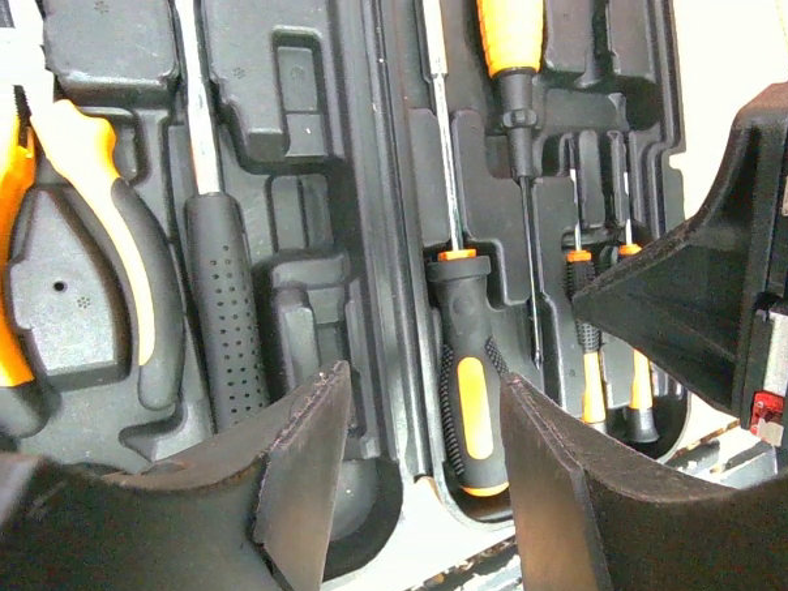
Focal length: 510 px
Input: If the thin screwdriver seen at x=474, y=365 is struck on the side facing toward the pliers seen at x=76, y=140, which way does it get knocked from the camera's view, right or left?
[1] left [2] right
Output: 2
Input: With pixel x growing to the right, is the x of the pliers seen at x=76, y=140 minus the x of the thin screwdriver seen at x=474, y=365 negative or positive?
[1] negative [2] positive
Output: 1
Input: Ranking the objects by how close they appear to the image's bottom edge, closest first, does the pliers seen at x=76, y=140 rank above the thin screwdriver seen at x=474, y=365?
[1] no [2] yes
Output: 1
